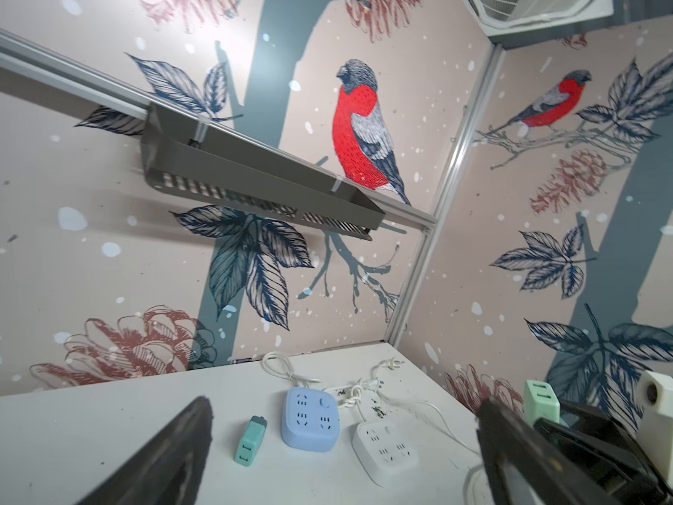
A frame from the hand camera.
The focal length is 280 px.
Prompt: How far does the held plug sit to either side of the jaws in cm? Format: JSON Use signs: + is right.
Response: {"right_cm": 21.2}

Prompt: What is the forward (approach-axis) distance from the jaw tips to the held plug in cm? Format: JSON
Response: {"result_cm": 13.6}

